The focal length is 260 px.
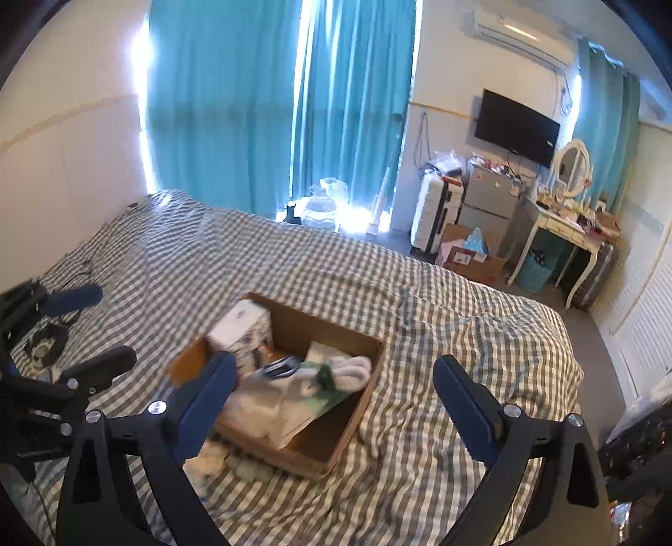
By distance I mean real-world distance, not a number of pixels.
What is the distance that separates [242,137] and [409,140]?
1.294m

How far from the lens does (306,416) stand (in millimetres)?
290

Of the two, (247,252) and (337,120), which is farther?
(337,120)

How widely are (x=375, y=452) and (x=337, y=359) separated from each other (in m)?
0.147

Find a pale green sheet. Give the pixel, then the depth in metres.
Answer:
(328,400), 0.306 metres

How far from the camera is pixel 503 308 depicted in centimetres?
52.0

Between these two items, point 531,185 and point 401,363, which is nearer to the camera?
point 401,363

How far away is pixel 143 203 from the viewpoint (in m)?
0.796

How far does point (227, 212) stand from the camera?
0.705 meters

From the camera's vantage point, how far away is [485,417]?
68 mm

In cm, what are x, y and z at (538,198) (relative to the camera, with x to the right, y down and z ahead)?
(154.8, -63.8, 145.6)

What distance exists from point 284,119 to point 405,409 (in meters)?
2.096

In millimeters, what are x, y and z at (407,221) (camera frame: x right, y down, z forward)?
(639, -547, 2218)

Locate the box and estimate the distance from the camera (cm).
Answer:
(366, 394), 27.2 cm

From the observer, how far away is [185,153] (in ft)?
3.432

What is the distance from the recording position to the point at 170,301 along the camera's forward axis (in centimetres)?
44.9

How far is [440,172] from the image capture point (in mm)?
1625

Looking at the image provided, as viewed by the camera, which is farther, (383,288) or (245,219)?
(245,219)

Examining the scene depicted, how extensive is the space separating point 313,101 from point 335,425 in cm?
237.4
